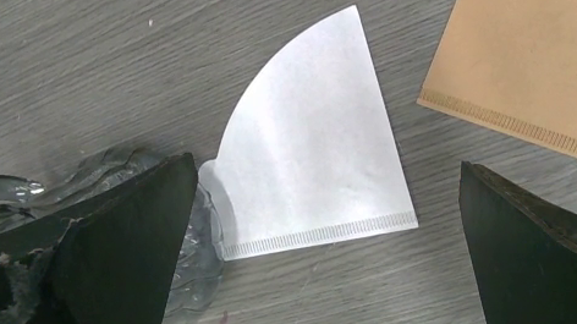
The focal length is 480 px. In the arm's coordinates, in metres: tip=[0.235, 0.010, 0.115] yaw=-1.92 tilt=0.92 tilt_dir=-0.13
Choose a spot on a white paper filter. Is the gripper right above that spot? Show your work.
White paper filter: pixel (305, 171)
Where the gripper would land: (382, 153)
Error right in the picture ≈ -0.042 m
Error up in the picture ≈ -0.011 m
Picture right, in the arm's axes = (cos(yaw), sin(yaw)) = (cos(-1.92), sin(-1.92)) = (-0.342, -0.940)
Picture up, in the arm's axes = (-sin(yaw), cos(yaw)) = (0.940, -0.342)
Move = error right × picture right + error up × picture up = -0.042 × (-0.342, -0.940) + (-0.011) × (0.940, -0.342) = (0.004, 0.043) m
New position = tip + move = (0.235, 0.010) + (0.004, 0.043) = (0.239, 0.053) m
Distance to move = √(0.004² + 0.043²) = 0.043 m
Lined up (within 0.02 m)? 0.043 ≥ 0.02, so no
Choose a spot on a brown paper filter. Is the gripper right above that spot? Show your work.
Brown paper filter: pixel (553, 58)
Where the gripper would land: (382, 153)
Error right in the picture ≈ 0.082 m
Error up in the picture ≈ 0.048 m
Picture right, in the arm's axes = (cos(yaw), sin(yaw)) = (cos(-1.92), sin(-1.92)) = (-0.342, -0.940)
Picture up, in the arm's axes = (-sin(yaw), cos(yaw)) = (0.940, -0.342)
Move = error right × picture right + error up × picture up = 0.082 × (-0.342, -0.940) + 0.048 × (0.940, -0.342) = (0.017, -0.093) m
New position = tip + move = (0.235, 0.010) + (0.017, -0.093) = (0.252, -0.083) m
Distance to move = √(0.017² + (-0.093)²) = 0.095 m
Lined up (within 0.02 m)? 0.095 ≥ 0.02, so no
